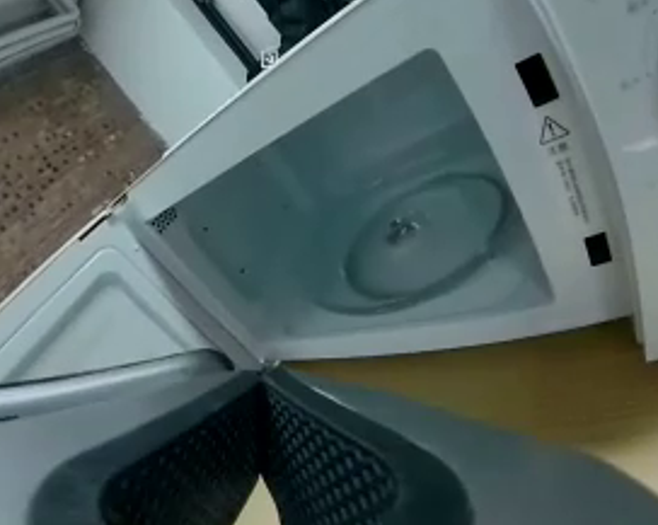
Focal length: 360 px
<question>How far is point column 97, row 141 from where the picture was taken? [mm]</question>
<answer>2367 millimetres</answer>
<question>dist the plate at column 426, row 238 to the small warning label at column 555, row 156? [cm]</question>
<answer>21.4 centimetres</answer>
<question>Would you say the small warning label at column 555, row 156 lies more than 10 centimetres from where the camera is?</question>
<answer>yes</answer>
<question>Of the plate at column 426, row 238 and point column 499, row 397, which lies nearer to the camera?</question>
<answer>point column 499, row 397</answer>
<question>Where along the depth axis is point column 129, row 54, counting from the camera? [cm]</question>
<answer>235.0 centimetres</answer>
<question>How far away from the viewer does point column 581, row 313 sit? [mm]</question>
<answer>216 millimetres</answer>
